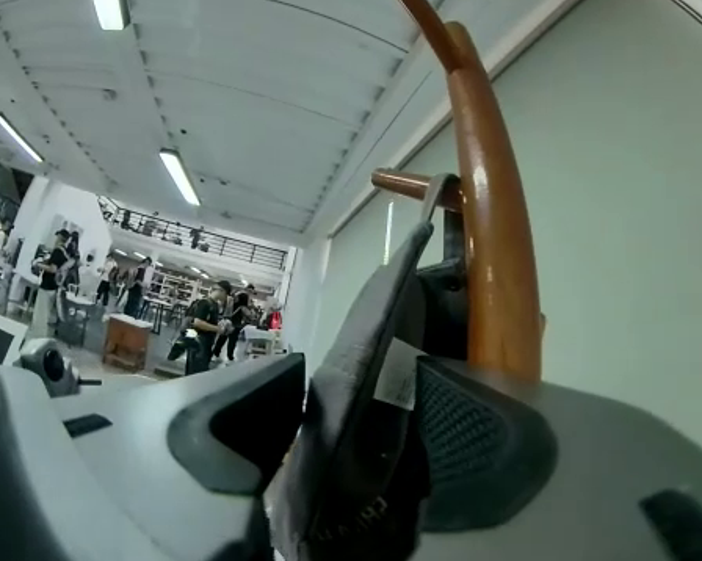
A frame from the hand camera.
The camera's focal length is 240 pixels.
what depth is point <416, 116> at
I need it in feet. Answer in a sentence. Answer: The distance from the camera to point <416, 116> is 4 ft.
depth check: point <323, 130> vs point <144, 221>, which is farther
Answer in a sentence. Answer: Comparing point <323, 130> with point <144, 221>, the object at greater depth is point <144, 221>.
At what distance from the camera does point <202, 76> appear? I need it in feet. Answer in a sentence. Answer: From the lens, point <202, 76> is about 4 ft away.
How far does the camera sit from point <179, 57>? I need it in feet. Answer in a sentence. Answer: From the lens, point <179, 57> is about 3 ft away.
